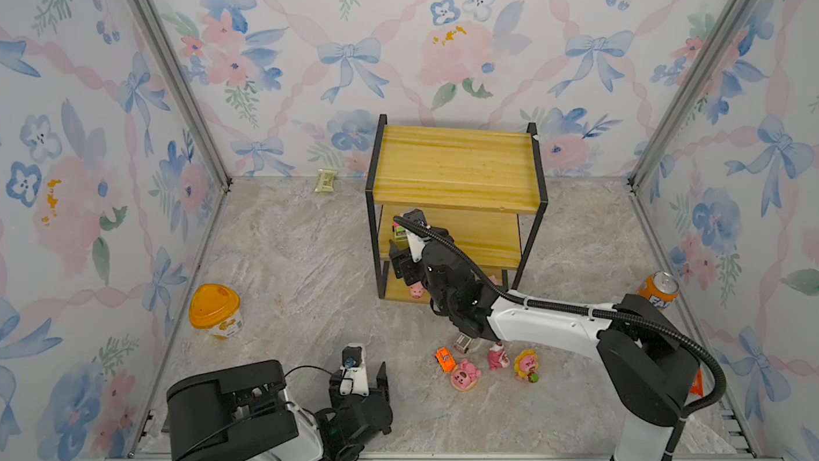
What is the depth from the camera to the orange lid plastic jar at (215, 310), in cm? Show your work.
Physical size ≈ 10.8 cm
Edge pixels: (215, 283), (215, 337)
Apparent size = 337 - 283 = 54 px
Focal length ≈ 430 px
Distance = focal length · physical size / apparent size = 430 · 10.8 / 54 = 86.0 cm
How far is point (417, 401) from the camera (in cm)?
85.5
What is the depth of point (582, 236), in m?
1.105
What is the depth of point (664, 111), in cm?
107.7
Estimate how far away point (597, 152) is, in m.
1.192
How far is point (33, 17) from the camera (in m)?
0.623
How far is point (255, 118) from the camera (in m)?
1.102
